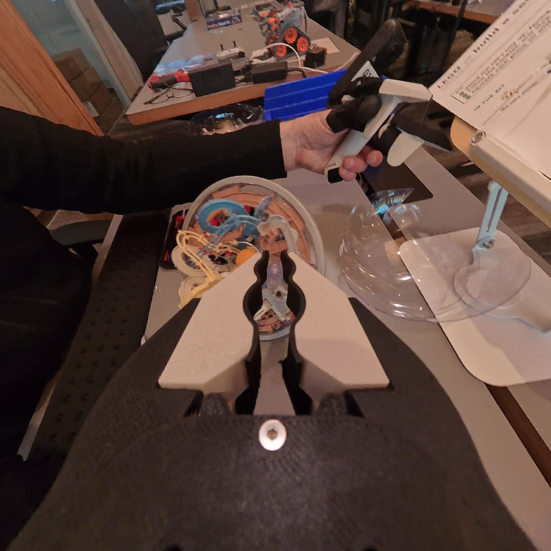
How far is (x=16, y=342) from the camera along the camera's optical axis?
0.299 meters

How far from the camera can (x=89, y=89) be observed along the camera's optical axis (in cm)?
294.1

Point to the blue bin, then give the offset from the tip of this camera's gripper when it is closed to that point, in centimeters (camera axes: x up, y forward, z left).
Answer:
[298,95], offset (49.0, 49.5, -6.3)

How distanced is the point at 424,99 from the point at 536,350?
312 millimetres

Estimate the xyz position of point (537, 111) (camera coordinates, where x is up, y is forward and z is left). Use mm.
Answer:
(154, 217, -247)

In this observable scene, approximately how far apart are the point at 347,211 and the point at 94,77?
445.5 cm

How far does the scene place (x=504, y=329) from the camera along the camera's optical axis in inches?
11.42

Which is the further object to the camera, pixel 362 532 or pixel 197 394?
pixel 197 394

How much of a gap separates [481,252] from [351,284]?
0.201m

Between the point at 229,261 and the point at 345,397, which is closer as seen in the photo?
the point at 345,397

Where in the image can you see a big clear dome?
(417,268)

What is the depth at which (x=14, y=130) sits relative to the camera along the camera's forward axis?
30.7 cm

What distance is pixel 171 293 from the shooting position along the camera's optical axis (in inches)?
16.07

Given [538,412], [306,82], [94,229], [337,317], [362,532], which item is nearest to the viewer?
[362,532]

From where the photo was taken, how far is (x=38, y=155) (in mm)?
323

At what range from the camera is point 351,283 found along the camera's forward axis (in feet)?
1.194

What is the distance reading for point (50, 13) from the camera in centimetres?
264.6

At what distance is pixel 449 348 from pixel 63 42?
15.468 feet

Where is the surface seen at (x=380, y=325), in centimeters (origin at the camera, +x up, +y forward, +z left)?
(-1.8, 8.2, -3.7)
